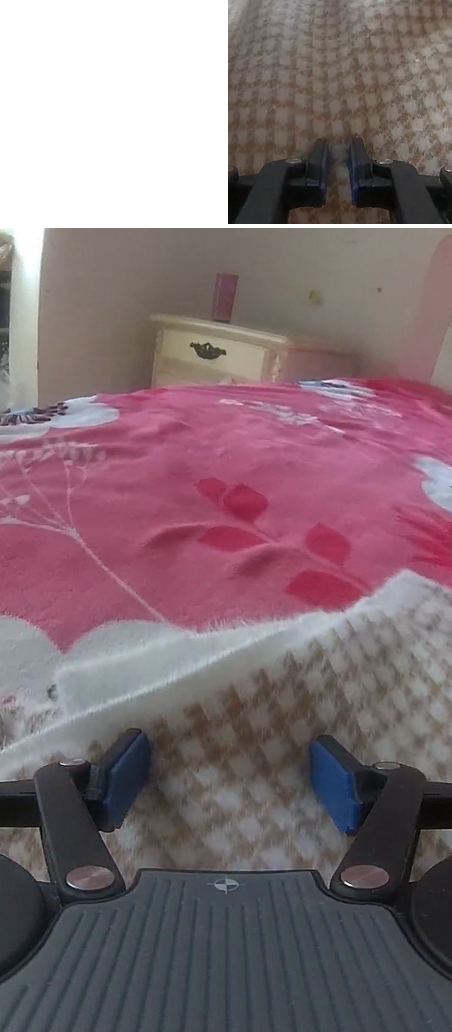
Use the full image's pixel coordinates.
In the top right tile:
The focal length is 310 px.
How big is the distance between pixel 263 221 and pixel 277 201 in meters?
0.010

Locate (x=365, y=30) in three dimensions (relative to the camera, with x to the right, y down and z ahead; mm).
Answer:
(17, -54, 207)

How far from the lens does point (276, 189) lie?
0.264 ft

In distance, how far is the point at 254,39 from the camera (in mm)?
213

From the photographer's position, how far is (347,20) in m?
0.216

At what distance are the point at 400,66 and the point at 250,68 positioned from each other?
0.095m

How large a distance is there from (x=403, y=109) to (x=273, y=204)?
0.381 ft

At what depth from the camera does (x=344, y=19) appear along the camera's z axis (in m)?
0.217

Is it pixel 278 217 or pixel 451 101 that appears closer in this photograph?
pixel 278 217

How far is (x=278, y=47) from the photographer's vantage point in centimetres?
20.4

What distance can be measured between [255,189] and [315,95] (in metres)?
0.107

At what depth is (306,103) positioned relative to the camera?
17.8cm

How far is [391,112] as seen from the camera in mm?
175

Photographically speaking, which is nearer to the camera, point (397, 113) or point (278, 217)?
point (278, 217)

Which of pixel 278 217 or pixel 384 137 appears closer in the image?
pixel 278 217

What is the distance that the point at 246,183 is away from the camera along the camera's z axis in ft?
0.284

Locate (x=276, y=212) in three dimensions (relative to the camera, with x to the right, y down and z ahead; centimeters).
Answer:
(-1.5, 2.4, 7.0)

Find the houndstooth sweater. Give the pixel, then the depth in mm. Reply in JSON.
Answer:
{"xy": [385, 45], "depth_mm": 200}
